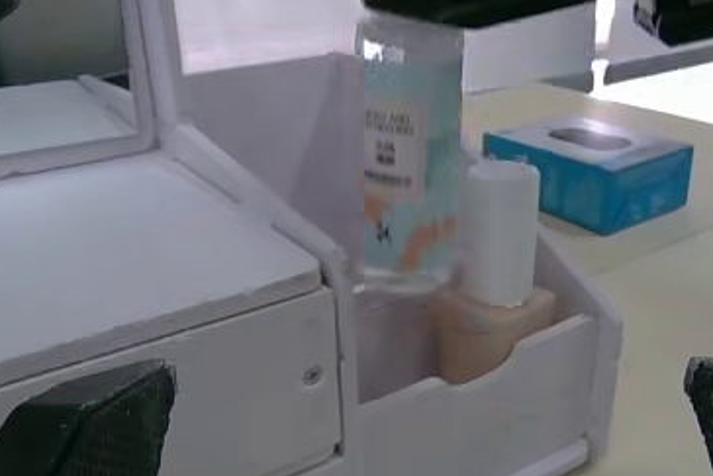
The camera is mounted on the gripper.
The camera is separated from the white cap at pixel (502, 189) by 25.6 cm.
The longest measurement of the white cap at pixel (502, 189) is around 4.9 cm.
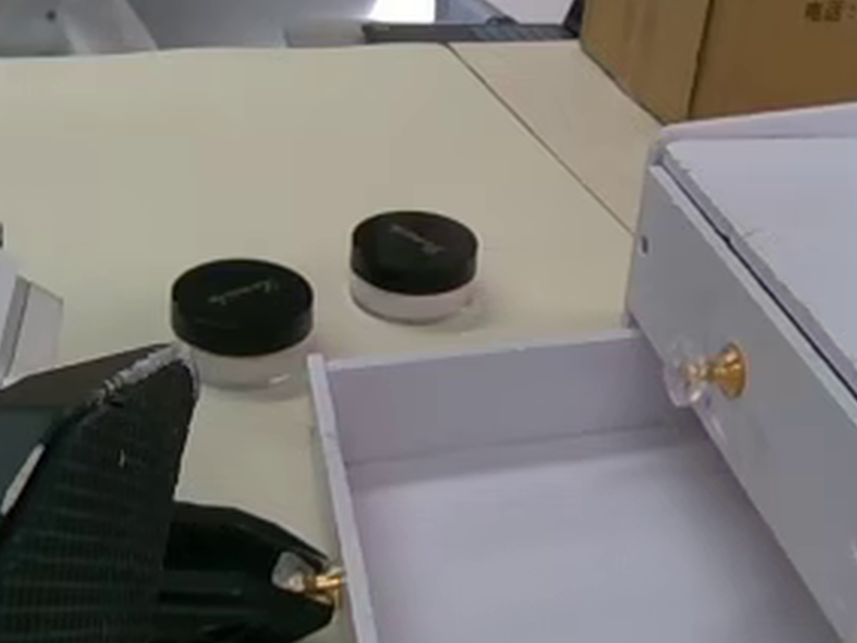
The camera is separated from the compact at pixel (414, 264) by 46.9 cm.
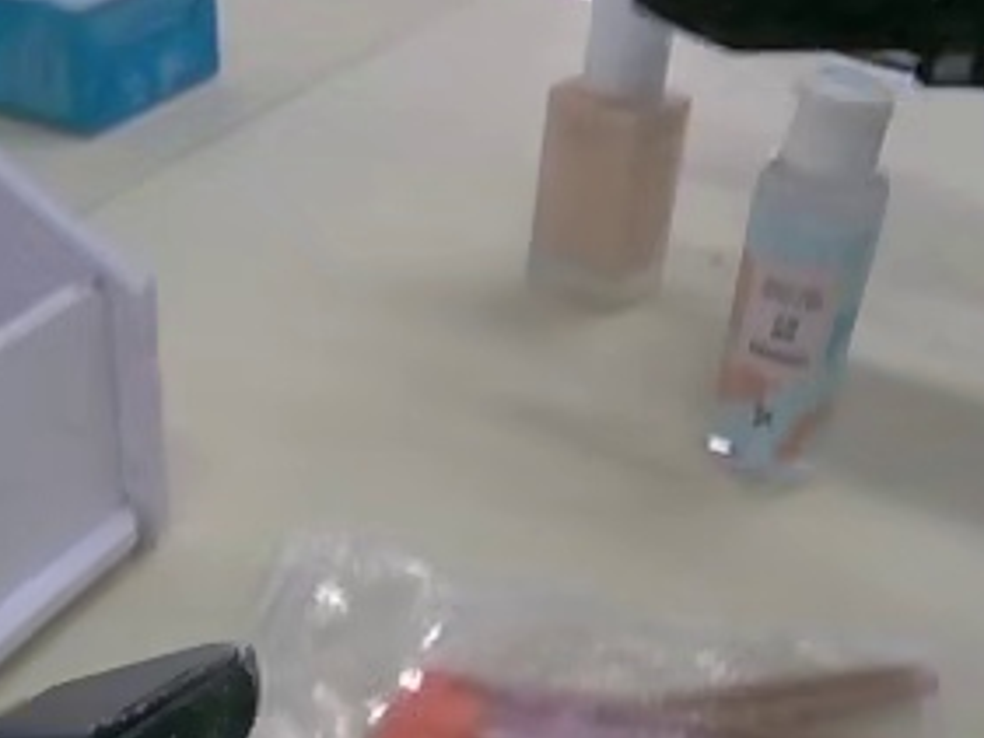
The camera is separated from the white cap at pixel (628, 57) by 38.9 cm.
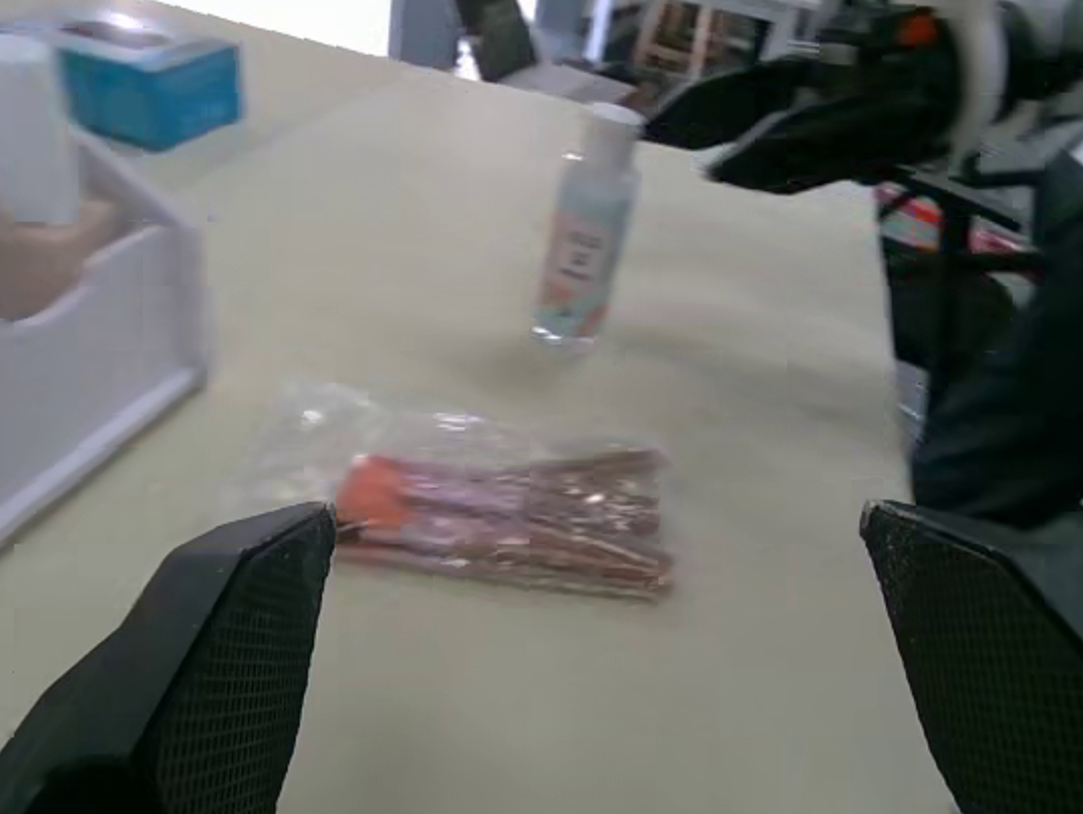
The camera is separated from the white-capped bottle at pixel (598, 184) by 32.1 cm.
